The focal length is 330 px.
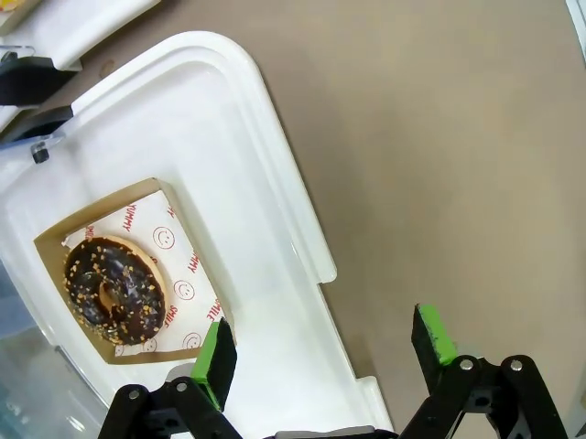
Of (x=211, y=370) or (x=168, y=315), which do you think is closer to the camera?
(x=211, y=370)

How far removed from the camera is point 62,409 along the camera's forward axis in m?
0.253

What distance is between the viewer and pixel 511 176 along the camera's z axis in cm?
20.3

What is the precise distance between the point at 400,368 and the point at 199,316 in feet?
0.584

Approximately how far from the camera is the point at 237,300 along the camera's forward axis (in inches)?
9.57

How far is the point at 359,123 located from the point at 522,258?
0.171 m

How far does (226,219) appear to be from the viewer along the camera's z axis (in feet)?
0.727

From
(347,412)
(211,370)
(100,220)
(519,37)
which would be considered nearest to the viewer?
(211,370)

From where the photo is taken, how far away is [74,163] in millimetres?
218

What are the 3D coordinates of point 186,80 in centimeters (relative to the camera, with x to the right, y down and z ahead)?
(-6.6, -9.0, 18.7)

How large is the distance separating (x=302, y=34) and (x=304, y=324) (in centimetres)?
20.5

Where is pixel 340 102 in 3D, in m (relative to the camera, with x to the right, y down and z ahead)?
(0.030, -0.076, 0.198)

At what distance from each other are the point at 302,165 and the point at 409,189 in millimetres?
74

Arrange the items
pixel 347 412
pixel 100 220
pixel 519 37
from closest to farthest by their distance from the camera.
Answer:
pixel 519 37 < pixel 100 220 < pixel 347 412

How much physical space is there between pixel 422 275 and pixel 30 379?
0.378 meters

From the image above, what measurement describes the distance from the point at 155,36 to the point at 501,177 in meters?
0.263

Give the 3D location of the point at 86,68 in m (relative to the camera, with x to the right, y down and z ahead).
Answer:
(-0.156, -0.118, 0.198)

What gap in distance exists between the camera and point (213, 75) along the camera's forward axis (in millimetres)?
185

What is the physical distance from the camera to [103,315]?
23.1 centimetres

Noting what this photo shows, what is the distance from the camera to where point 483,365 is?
9.0 centimetres

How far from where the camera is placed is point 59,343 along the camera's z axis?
276 millimetres

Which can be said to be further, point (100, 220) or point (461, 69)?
point (100, 220)
